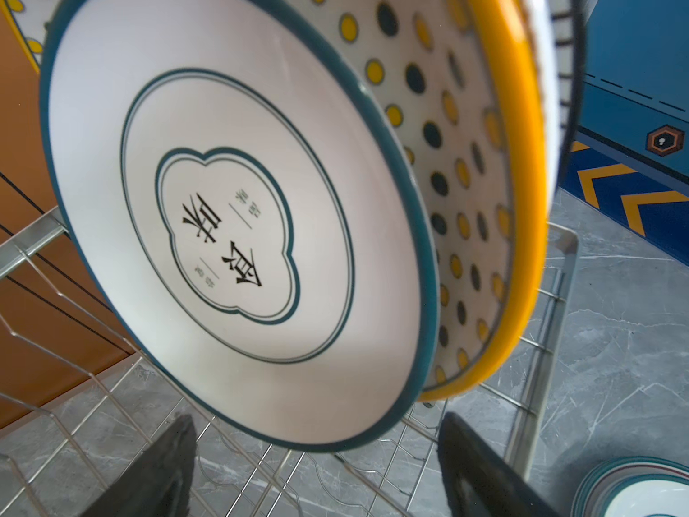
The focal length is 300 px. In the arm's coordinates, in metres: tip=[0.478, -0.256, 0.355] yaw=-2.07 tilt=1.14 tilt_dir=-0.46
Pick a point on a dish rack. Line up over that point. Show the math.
Dish rack: at (14, 255)
Going straight down, the gripper lands at: (325, 454)
Gap right in the image ≈ -0.173 m
Gap up in the image ≈ 0.092 m
Image right, in the arm's axes = (cos(yaw), sin(yaw)) = (cos(-2.07), sin(-2.07)) = (-0.479, -0.878)
Image up, in the arm's axes = (-sin(yaw), cos(yaw)) = (0.878, -0.479)
Move = gap right · image right + gap up · image up = -0.173 · (-0.479, -0.878) + 0.092 · (0.878, -0.479) = (0.164, 0.108) m
Goal = tip + move = (0.478, -0.256) + (0.164, 0.108) = (0.642, -0.148) m
Length of the move = √(0.164² + 0.108²) = 0.196 m
Lined up before moving (within 0.02 m)? 0.196 ≥ 0.02, so no
